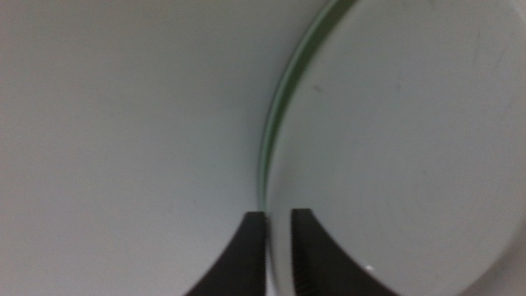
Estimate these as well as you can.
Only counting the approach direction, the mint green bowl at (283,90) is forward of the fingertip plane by 5 centimetres.
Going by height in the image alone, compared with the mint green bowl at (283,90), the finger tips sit lower.
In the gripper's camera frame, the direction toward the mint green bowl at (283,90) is up.
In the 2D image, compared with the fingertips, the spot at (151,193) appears higher.
